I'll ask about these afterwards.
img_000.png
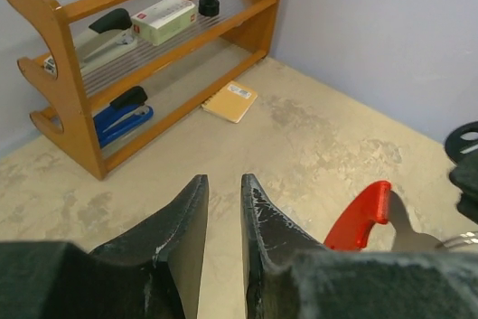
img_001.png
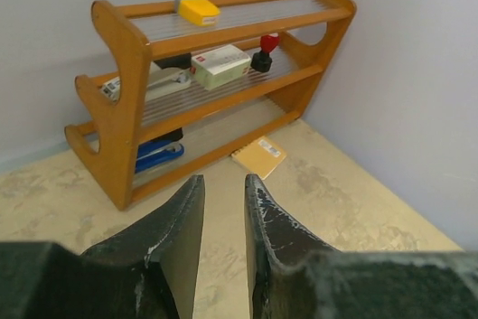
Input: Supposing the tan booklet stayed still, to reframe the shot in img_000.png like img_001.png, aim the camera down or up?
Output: up
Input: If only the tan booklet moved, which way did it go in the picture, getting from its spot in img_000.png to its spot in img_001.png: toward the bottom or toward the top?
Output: toward the bottom
